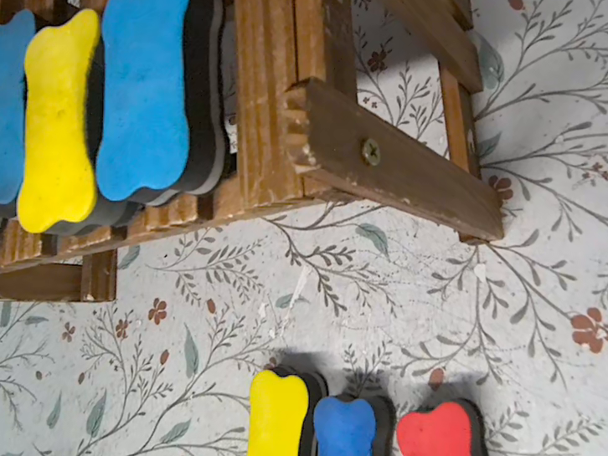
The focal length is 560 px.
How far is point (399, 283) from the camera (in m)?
0.31
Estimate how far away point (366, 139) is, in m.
0.17
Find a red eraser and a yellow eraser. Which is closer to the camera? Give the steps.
Red eraser: pixel (441, 432), depth ≈ 26.4 cm
Yellow eraser: pixel (56, 192), depth ≈ 18.8 cm
Comparison: 18.8 < 26.4
Closer: yellow eraser
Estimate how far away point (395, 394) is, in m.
0.30
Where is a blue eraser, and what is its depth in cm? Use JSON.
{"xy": [352, 422], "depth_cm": 28.5}
